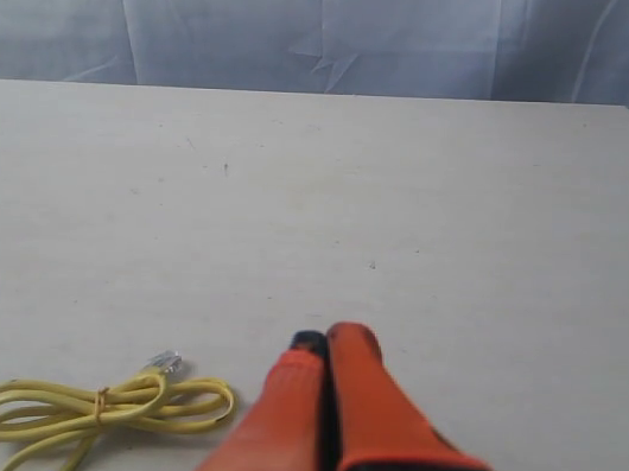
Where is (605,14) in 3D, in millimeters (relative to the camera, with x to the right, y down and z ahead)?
(355, -269, 707)

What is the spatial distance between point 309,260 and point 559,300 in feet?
0.575

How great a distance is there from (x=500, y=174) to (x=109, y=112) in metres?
0.405

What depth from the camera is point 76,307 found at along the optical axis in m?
0.380

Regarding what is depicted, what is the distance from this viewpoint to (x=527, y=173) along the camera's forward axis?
540 mm

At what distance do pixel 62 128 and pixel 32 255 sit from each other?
21.0cm

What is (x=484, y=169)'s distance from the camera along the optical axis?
545 mm

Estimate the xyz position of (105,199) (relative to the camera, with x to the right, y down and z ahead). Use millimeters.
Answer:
(-172, -29, 485)

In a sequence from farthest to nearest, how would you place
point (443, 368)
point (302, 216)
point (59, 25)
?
point (59, 25) → point (302, 216) → point (443, 368)

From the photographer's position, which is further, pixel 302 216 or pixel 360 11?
pixel 360 11

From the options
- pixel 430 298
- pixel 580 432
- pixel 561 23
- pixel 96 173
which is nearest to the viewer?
pixel 580 432

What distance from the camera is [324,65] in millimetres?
772

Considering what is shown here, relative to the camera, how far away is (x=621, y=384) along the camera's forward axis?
34.5cm

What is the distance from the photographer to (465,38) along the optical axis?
2.398 feet

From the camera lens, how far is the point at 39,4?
0.765 meters

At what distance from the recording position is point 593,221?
48.1 centimetres

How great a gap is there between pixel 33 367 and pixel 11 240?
0.135 meters

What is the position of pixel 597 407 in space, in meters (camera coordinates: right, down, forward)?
(0.159, 0.096, 0.332)

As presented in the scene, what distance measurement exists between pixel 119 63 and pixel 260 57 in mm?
198

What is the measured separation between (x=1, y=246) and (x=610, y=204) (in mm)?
486

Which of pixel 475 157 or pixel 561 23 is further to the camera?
pixel 561 23

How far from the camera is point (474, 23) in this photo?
28.33 inches
